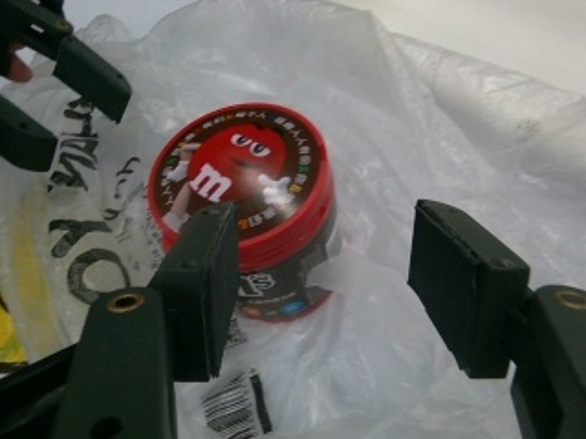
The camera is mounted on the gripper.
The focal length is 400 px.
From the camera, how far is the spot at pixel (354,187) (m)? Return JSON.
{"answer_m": 0.209}
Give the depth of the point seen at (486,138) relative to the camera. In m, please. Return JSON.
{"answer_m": 0.211}
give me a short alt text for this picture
a robot gripper is open around a round red-lidded m&m's tub resting on crinkled clear plastic.
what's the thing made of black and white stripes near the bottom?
a barcode
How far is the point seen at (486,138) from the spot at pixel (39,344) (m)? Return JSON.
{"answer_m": 0.234}
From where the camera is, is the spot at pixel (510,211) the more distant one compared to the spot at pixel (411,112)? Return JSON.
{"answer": false}
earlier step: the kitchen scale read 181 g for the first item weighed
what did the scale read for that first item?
181 g
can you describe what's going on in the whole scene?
a round m&m's container with a red lid sits on wrinkled, see-through plastic with black printing and a barcode on it. black gripper fingers reach in from the bottom on both sides, and parts of another black gripper show at the top left. there's a pale surface behind the plastic and a bit of yellow at the left edge.
